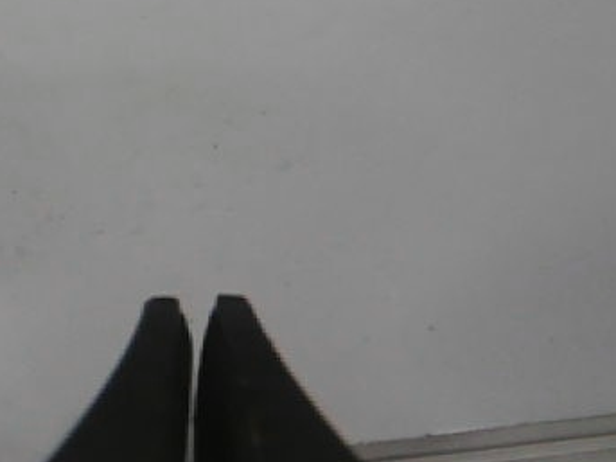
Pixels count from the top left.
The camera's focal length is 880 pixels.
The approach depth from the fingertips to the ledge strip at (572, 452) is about 1.4 cm.
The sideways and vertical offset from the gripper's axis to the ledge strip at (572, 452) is 5.9 cm right and 2.7 cm down.
